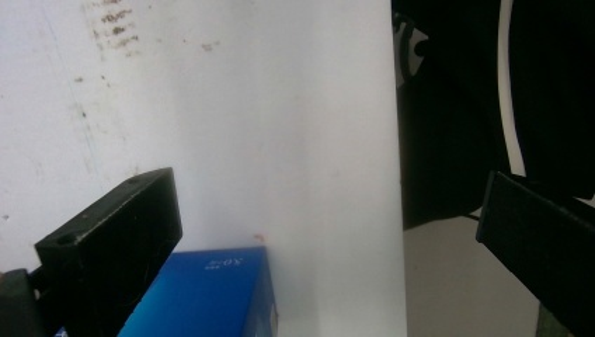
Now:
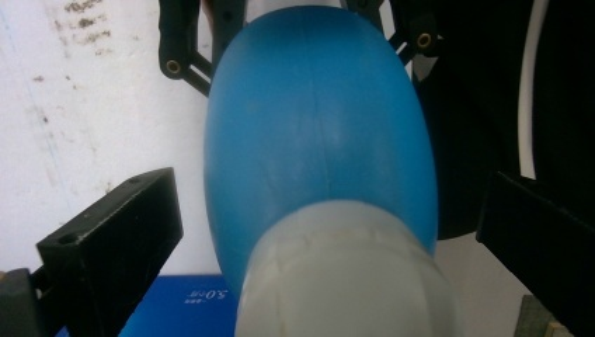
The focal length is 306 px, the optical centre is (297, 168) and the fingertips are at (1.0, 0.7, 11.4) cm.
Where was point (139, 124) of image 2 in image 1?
[162, 114]
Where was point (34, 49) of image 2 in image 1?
[76, 55]
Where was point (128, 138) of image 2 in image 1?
[153, 127]
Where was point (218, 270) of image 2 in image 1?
[234, 244]
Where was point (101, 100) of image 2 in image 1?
[131, 95]
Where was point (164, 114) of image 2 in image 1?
[183, 103]
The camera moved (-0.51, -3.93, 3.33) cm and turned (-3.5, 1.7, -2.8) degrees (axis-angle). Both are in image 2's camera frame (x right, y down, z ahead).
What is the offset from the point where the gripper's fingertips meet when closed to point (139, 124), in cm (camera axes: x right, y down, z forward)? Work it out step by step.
Same point in image 1: (162, 114)
Lens distortion: small
Without the rotation = (162, 114) rotated by (3.5, -1.7, 2.8) degrees = (152, 87)
Disparity in y = 87 − 124 = -37 px
Pixels from centre = 87 − 168 = -81 px
Depth = (focal length × move down − pixels from centre × move ahead) / disparity = (306 × (-3.93) − (-81) × 3.33) / (-37) = (-1202.58 − (-269.73)) / (-37) = -932.85 / (-37) = 25.2 cm
Right of the camera ≈ -13.2 cm
Down from the camera ≈ -3.7 cm
From the fingertips = (right, down, depth) − fingertips = (-13.2, -3.7, 25.2) − (1.0, 0.7, 11.4) = (-14.2, -4.4, 13.8) cm
If I closed now, would that point be between the fingertips? no
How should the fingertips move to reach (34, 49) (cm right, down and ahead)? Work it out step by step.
Same point in image 1: (76, 55)
Lens distortion: small
Without the rotation = (76, 55) rotated by (3.5, -1.7, 2.8) degrees = (62, 19)
Disparity in y = 19 − 49 = -30 px
Pixels from centre = 19 − 168 = -149 px
Depth = (focal length × move down − pixels from centre × move ahead) / disparity = (306 × (-3.93) − (-149) × 3.33) / (-30) = (-1202.58 − (-496.17)) / (-30) = -706.41 / (-30) = 23.5 cm
Right of the camera ≈ -20.5 cm
Down from the camera ≈ -9.2 cm
From the fingertips = (right, down, depth) − fingertips = (-20.5, -9.2, 23.5) − (1.0, 0.7, 11.4) = (-21.5, -9.9, 12.1) cm
If I closed now, would that point be between the fingertips? no
